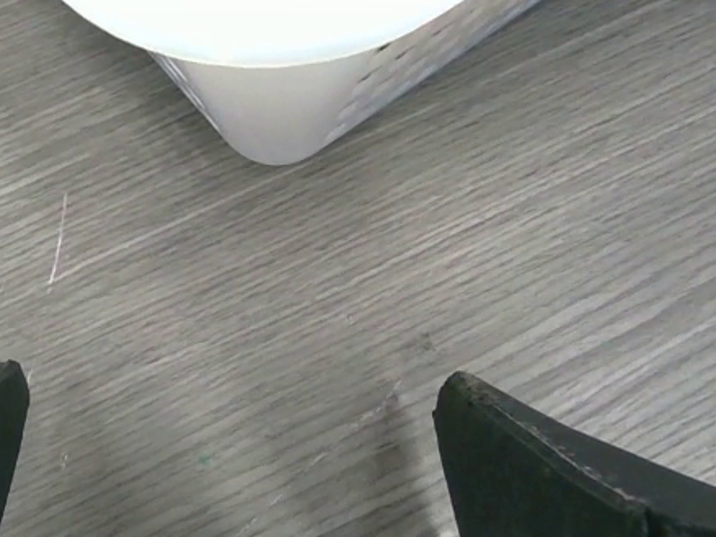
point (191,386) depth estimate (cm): 17.8
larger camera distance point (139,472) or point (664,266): point (664,266)
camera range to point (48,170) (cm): 19.8
